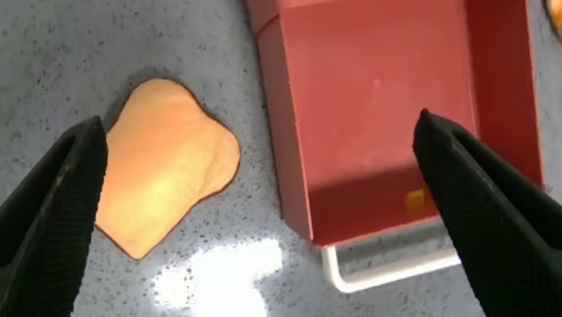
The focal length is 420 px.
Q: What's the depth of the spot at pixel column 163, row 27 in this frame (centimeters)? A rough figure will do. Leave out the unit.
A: 30
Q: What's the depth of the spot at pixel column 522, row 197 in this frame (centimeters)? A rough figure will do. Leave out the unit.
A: 9
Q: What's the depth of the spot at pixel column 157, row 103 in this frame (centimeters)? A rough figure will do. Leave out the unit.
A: 28
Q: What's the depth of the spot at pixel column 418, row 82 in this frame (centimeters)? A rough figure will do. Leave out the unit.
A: 37
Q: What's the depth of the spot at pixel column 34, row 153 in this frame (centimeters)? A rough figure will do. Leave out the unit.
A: 28
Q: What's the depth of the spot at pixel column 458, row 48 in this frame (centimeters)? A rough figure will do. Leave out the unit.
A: 38
